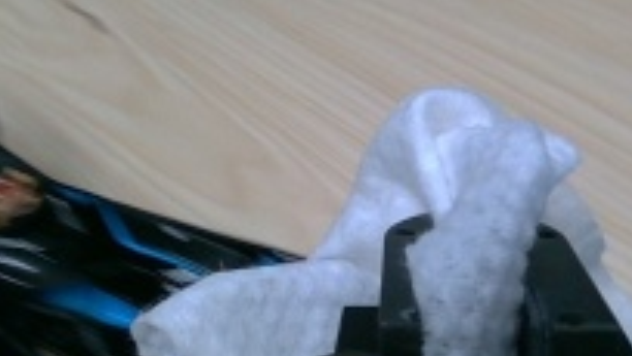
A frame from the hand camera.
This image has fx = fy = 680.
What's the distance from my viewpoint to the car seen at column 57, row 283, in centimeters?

Estimated at 15.5 centimeters.

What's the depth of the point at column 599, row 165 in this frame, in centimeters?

About 23.5 centimeters.

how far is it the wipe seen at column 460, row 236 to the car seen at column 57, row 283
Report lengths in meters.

0.105 meters

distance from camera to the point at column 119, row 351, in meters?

Depth: 0.154 meters.

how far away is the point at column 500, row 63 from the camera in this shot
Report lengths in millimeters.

Looks like 289 millimeters.

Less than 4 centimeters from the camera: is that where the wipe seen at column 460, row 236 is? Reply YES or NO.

NO

